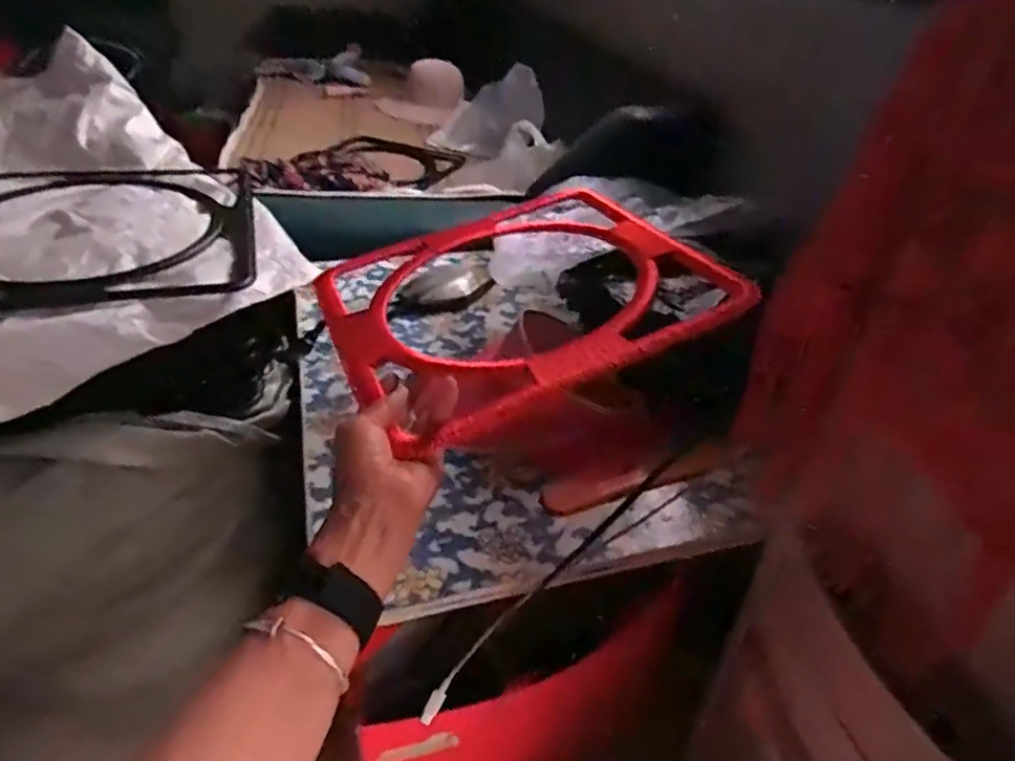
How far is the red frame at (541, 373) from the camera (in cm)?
61.7
